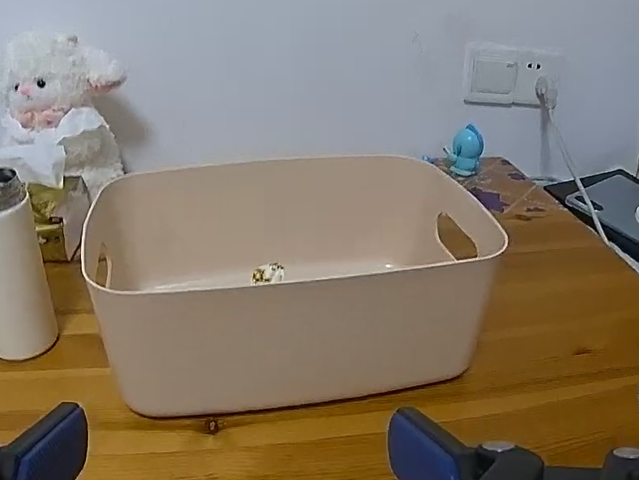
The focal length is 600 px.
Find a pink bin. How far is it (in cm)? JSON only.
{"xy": [288, 302], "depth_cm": 35.7}
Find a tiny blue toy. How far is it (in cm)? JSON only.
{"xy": [468, 149], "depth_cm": 77.5}
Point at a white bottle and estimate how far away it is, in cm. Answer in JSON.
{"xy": [7, 270], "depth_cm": 43.8}
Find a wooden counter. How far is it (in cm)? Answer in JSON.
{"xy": [320, 470], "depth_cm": 37.4}
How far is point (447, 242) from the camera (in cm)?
53.3
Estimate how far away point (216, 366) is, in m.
0.383
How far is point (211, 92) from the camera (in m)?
0.785
